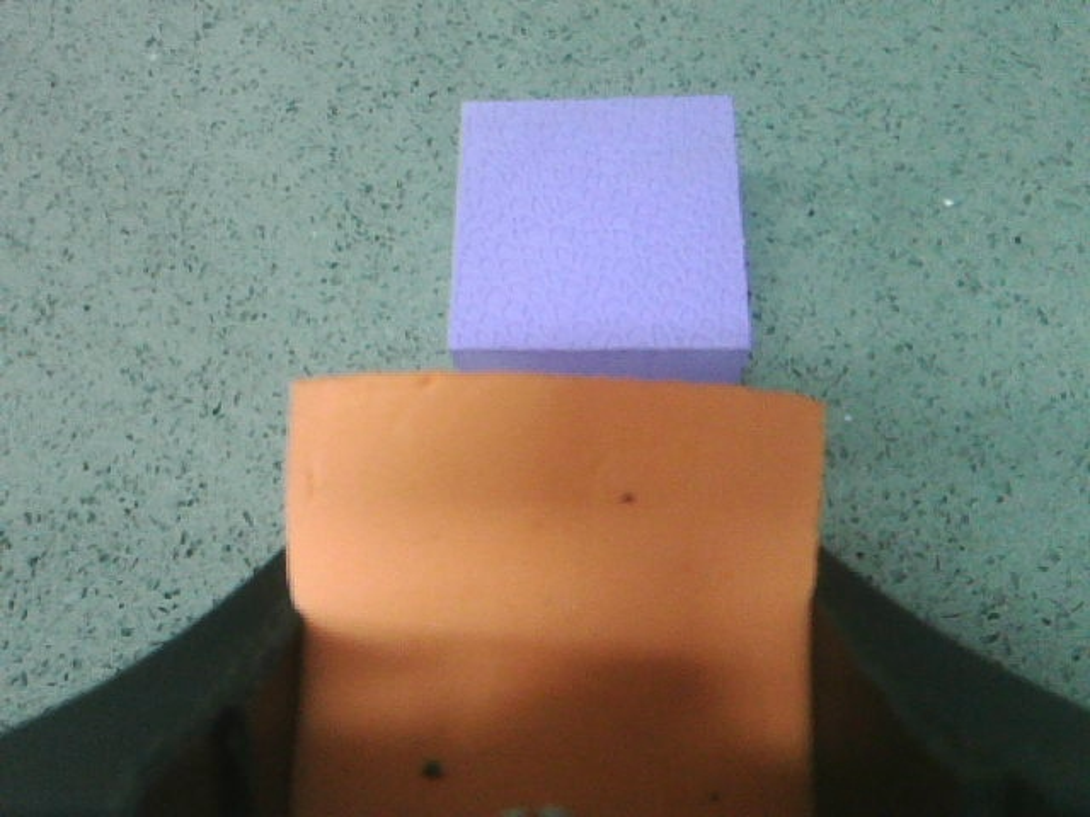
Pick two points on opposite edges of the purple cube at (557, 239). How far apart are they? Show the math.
Actual size ≈ 6.0 cm
Edges: (455, 239), (743, 239)
Apparent size = 743 − 455 = 288 px
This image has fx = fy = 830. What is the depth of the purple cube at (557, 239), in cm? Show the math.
Depth = focal length × actual size / apparent size = 830 × 6.0 / 288 = 17.3 cm
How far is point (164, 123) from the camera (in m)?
0.27
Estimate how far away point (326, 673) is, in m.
0.09
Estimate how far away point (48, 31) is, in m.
0.29
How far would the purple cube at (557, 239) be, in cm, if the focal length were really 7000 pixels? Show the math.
Depth = focal length × actual size / apparent size = 7000 × 6.0 / 288 = 145.8 cm
